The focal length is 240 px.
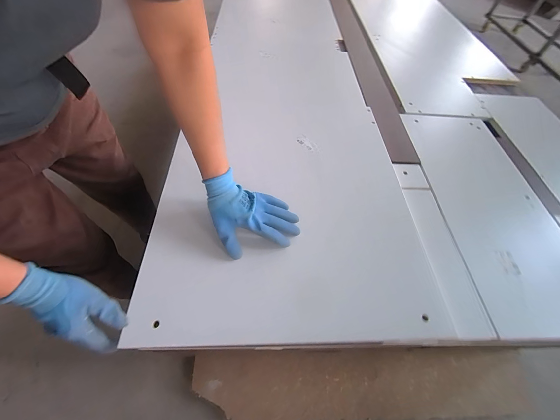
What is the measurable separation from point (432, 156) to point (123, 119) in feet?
3.701

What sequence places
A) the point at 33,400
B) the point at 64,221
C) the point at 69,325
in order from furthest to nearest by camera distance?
the point at 33,400, the point at 64,221, the point at 69,325

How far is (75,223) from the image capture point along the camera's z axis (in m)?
0.525

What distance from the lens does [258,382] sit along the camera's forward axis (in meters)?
0.821

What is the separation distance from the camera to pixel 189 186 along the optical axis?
553 millimetres

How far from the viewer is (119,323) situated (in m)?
0.373

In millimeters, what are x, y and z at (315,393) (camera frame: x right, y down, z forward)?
(118, 619, 822)

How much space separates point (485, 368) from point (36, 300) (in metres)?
1.322

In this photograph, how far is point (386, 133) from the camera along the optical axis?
2.736 ft

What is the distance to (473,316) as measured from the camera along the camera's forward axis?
1.504ft

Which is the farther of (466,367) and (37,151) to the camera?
(466,367)

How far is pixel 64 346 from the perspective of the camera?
2.867 ft

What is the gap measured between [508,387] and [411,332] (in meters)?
0.867

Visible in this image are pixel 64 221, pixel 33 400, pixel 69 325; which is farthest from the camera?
pixel 33 400

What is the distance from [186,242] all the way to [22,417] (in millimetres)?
899

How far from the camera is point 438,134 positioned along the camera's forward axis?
95.1cm

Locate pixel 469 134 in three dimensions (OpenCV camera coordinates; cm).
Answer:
(64.8, -25.9, 83.8)

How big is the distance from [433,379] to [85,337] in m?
1.104

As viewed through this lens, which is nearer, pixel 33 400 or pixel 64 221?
pixel 64 221

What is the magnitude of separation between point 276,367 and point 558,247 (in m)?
0.867

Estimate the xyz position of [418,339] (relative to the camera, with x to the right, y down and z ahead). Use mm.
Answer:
(243, 228, 429)

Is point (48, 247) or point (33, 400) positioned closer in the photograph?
point (48, 247)

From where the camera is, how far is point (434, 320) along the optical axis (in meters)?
0.432
